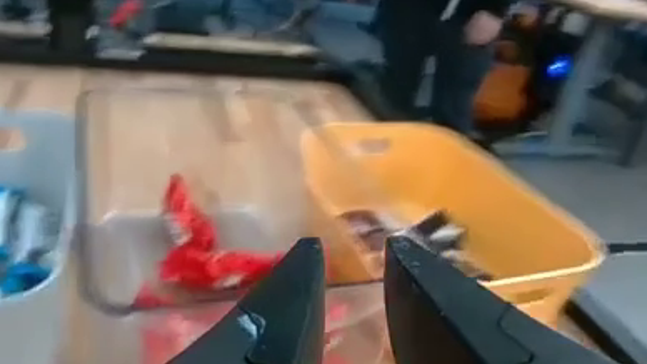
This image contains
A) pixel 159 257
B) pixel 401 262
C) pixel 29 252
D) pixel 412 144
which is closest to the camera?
pixel 401 262

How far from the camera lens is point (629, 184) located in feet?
9.289

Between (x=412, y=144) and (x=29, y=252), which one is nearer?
(x=29, y=252)

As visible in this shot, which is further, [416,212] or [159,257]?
[416,212]

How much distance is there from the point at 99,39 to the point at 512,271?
0.554 meters

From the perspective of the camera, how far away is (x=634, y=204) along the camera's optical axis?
8.571 feet

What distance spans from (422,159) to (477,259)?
100 millimetres

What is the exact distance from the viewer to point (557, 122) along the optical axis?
8.869 feet

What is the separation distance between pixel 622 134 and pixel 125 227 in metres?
3.267

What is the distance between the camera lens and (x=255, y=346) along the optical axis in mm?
64

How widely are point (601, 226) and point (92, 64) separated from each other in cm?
228.3

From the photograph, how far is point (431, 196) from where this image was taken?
48.6cm

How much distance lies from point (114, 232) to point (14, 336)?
20.0 centimetres

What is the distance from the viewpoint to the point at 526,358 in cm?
6.3

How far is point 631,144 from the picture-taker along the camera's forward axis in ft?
9.778

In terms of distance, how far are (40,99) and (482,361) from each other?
64.8 centimetres

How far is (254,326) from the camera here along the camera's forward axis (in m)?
0.069

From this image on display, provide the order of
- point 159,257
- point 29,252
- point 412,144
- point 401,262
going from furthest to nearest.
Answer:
point 412,144 > point 159,257 > point 29,252 > point 401,262

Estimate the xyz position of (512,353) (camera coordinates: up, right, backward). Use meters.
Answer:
(-0.020, 0.022, -0.064)

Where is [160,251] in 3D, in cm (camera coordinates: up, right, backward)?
(-5.2, -12.3, -40.7)

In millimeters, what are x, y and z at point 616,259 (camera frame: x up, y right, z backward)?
(-326, 1231, -2299)

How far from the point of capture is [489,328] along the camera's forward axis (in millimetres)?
70

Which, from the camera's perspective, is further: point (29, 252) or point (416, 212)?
point (416, 212)
